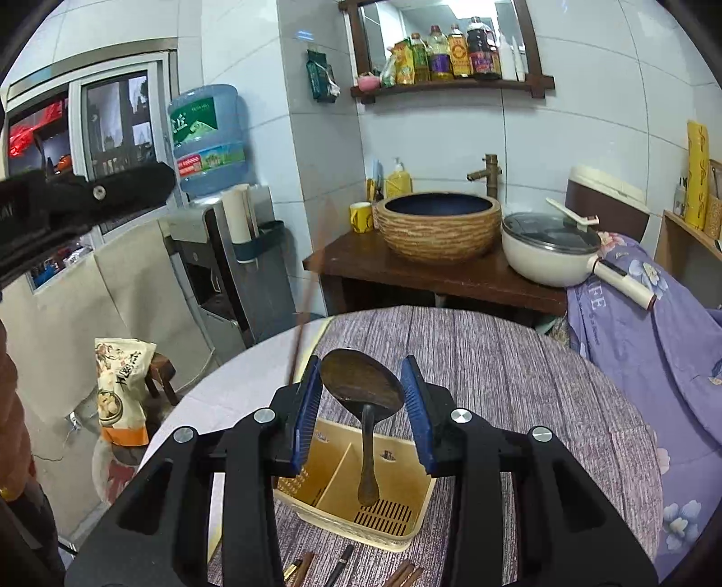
Estimate the extra distance from the camera to the spot at (181, 273) compared with the spot at (537, 216).
a. 54.0 centimetres
b. 89.8 centimetres
c. 149.3 centimetres
d. 32.5 centimetres
Answer: d.
Determine whether the spot at (502, 108) or the spoon seen at (361, 384) is closer to the camera.
a. the spot at (502, 108)
b. the spoon seen at (361, 384)
Answer: b.
Which is at a greater distance from the camera, the spot at (349, 236) or the spot at (381, 388)?
a. the spot at (381, 388)
b. the spot at (349, 236)
Answer: b.
